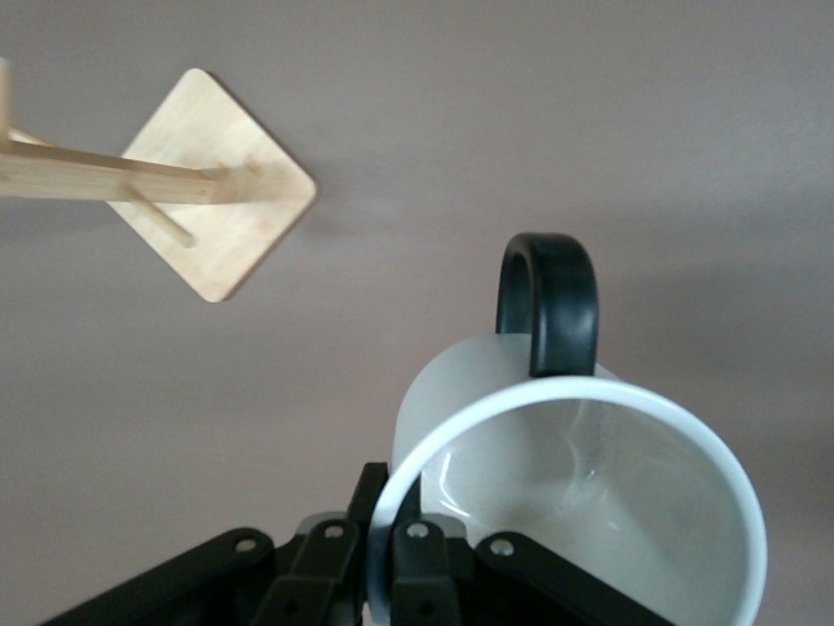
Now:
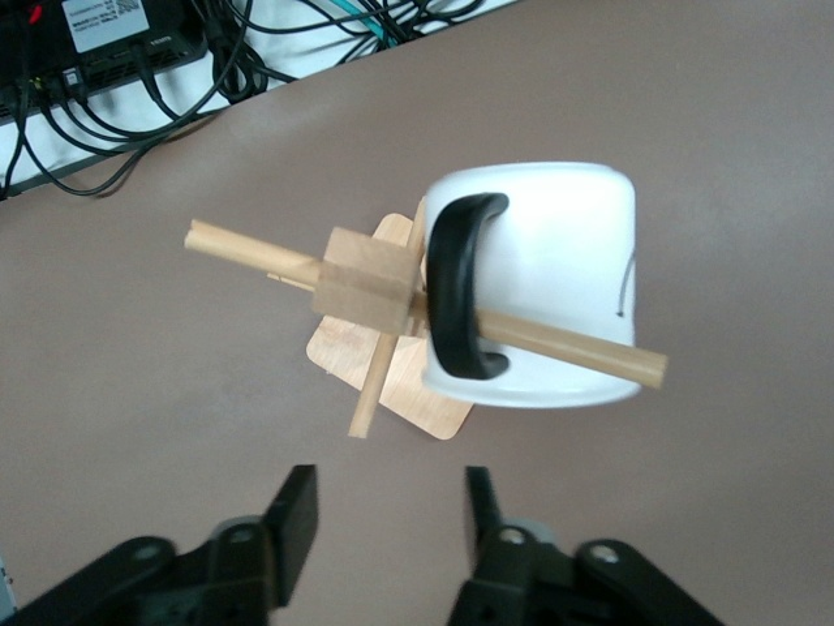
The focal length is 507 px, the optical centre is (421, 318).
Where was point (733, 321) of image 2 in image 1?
hidden
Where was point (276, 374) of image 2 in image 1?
[76, 206]
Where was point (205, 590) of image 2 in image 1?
on the gripper
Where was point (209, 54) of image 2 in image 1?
out of view
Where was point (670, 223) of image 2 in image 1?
[474, 148]
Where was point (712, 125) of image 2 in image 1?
[551, 47]
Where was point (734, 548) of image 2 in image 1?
hidden
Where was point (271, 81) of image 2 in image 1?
out of view
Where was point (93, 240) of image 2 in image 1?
out of view
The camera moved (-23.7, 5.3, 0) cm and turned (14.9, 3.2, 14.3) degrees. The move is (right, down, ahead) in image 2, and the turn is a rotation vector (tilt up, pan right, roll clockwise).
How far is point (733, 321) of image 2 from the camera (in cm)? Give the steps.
Match in image 1: hidden, so can't triangulate
Depth by eye ≈ 46.8 cm
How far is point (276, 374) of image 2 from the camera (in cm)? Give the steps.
Match in image 1: (76, 206)
Lens distortion: small
Corrected for the turn = (76, 206) rotated by (-14.9, -3.2, -14.3) degrees = (32, 432)
Disparity in x = 32 − 276 = -244 px
Pixels from centre = 32 − 421 = -389 px
Depth = (focal length × move right − pixels from centre × move ahead) ÷ disparity = (507 × (-23.7) − (-389) × 0) ÷ (-244) = (-12015.9 − 0) ÷ (-244) = -12015.9 ÷ (-244) = 49.2 cm
